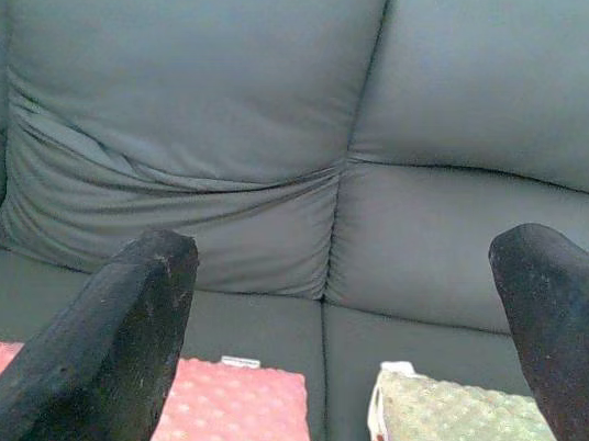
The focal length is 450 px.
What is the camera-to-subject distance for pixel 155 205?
2.077 feet

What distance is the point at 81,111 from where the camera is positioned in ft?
1.98

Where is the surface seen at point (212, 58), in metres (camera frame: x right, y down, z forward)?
(-0.106, -0.211, 0.576)

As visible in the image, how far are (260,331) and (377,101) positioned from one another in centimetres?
37.8

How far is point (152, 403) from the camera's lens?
0.08 metres

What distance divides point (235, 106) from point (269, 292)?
0.28 meters

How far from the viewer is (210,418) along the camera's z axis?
39.4cm

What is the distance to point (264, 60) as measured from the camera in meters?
0.58

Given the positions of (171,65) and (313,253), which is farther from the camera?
(313,253)

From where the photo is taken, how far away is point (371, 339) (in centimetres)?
64.7

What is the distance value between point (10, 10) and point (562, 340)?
0.76 metres

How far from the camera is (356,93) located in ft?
2.16

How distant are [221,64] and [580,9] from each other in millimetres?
496

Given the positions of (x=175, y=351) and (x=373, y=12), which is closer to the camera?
(x=175, y=351)

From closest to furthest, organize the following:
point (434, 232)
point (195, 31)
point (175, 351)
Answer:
point (175, 351) < point (195, 31) < point (434, 232)

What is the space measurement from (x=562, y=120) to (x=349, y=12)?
0.34 meters

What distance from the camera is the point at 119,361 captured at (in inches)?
2.53

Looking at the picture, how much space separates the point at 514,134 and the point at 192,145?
1.535 feet

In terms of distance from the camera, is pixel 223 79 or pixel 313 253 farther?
pixel 313 253

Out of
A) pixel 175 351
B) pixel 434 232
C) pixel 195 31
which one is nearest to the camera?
pixel 175 351

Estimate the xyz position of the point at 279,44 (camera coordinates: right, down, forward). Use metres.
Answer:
(-0.019, -0.232, 0.580)

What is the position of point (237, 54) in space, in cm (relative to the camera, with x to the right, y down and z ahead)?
(-7.4, -21.7, 57.7)

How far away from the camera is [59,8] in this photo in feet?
1.88
